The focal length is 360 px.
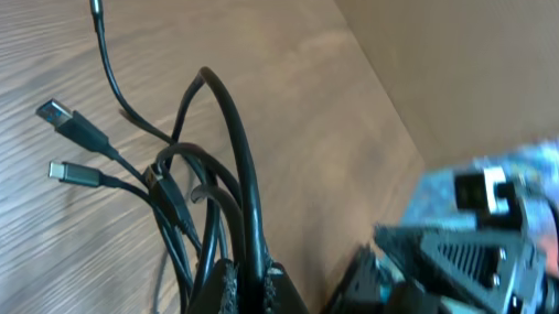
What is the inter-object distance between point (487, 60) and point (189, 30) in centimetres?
63.1

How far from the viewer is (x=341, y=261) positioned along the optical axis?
0.618 meters

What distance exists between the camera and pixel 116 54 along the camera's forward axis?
0.433 meters

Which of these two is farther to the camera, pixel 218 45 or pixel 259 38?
pixel 259 38

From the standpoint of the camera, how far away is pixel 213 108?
51.7cm

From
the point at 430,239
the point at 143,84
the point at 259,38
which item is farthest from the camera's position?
the point at 259,38

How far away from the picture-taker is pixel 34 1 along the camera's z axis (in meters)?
0.380

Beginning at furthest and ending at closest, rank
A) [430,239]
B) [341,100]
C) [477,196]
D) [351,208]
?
[341,100] > [351,208] > [477,196] > [430,239]

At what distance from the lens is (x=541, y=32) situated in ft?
2.345

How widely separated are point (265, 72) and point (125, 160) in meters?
0.307

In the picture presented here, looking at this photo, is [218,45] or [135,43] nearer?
[135,43]

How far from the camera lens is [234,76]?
1.860 ft

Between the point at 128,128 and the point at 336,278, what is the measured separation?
0.404 meters

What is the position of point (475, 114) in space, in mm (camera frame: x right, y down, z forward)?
(449, -99, 849)

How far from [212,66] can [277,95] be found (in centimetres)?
13.5

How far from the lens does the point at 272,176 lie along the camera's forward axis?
56.4 centimetres

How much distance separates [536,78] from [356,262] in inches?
21.03

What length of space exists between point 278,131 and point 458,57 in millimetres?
480

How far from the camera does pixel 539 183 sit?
0.866 m

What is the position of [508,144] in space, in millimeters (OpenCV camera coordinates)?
(521, -28, 847)

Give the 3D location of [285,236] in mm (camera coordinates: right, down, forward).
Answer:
(7, 120, 545)

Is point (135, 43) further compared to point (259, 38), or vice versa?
point (259, 38)

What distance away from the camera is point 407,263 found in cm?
34.9
